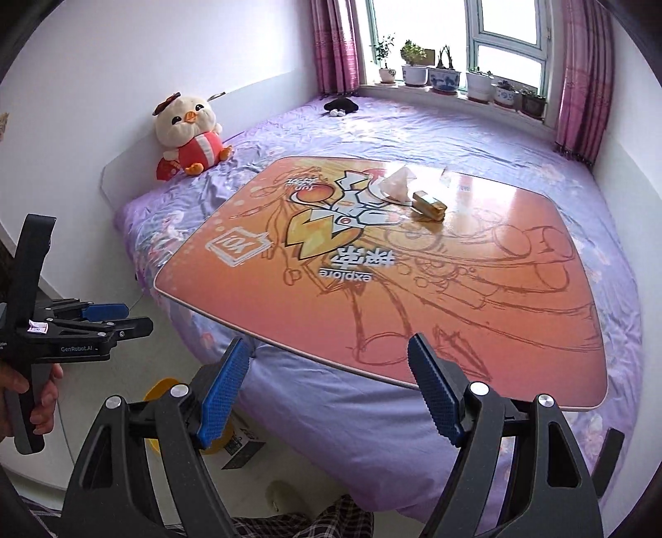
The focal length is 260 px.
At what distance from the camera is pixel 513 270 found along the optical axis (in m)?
0.23

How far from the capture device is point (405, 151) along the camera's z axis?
40.06 inches

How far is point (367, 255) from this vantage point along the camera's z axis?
0.27 m

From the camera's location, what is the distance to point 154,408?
64 mm

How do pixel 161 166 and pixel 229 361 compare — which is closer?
pixel 229 361

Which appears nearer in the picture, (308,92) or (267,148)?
(267,148)

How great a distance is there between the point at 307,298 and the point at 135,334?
0.17 meters

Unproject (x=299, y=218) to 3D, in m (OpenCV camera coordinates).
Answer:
(-0.042, -0.073, 0.336)

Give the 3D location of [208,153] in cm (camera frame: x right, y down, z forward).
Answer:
(-58.6, -57.0, 102.1)

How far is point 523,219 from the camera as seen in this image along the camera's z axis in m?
0.29

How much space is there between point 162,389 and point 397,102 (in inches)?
82.84

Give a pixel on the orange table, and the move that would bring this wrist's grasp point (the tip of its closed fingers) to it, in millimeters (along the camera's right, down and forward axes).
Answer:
(414, 310), offset (74, -3, 91)

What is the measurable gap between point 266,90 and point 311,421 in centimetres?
181.8

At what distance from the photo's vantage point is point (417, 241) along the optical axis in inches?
10.99

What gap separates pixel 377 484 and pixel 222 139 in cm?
171.7

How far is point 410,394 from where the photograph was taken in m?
0.39

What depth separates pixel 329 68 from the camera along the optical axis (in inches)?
58.57
